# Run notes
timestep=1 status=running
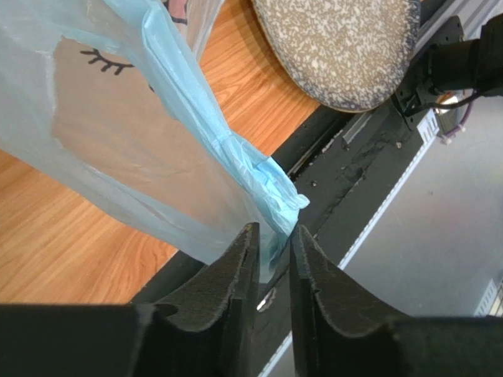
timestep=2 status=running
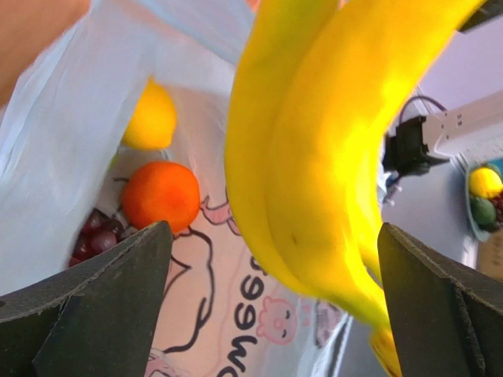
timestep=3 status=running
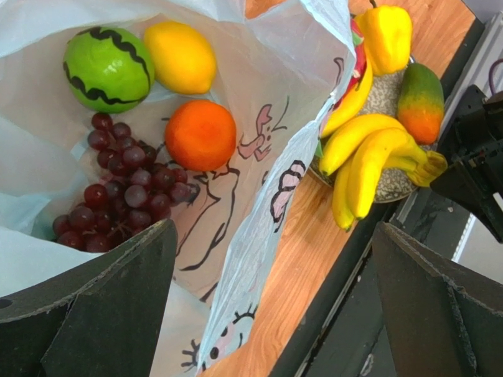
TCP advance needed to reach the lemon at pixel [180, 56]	28.4 centimeters
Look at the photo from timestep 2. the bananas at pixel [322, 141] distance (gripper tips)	3.8 centimeters
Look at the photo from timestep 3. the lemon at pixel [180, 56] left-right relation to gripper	left
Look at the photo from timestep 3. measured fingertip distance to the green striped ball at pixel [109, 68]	28.9 centimeters
